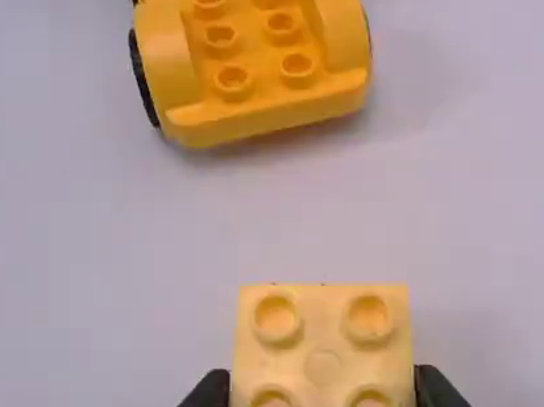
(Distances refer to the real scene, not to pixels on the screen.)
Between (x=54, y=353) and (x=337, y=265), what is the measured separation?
0.067 m

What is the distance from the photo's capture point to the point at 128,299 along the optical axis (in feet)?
0.408

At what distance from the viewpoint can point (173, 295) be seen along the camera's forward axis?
12.4 centimetres

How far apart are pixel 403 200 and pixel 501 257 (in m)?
0.028

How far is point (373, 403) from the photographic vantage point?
84 millimetres

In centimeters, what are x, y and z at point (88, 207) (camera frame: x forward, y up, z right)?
(13.9, -0.1, -4.7)

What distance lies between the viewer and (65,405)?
113 mm

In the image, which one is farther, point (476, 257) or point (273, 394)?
point (476, 257)

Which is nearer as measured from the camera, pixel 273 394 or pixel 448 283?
pixel 273 394

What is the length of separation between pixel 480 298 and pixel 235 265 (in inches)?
2.30

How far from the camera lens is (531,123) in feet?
0.464

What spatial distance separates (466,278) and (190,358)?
66 millimetres

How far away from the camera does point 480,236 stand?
124 mm

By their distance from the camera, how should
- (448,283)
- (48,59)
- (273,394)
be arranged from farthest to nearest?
(48,59) → (448,283) → (273,394)

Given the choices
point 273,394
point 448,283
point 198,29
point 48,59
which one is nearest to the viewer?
point 273,394

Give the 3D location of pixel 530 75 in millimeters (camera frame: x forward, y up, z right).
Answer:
(151, 39, 79)

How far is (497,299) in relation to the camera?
115mm

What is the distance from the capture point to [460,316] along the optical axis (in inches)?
4.48

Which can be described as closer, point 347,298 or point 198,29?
point 347,298

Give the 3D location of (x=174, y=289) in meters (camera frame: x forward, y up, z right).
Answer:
(0.125, -0.020, -0.023)

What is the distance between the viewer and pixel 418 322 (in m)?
0.114

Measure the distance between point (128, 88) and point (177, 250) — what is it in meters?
0.060

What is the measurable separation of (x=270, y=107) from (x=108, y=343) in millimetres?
66
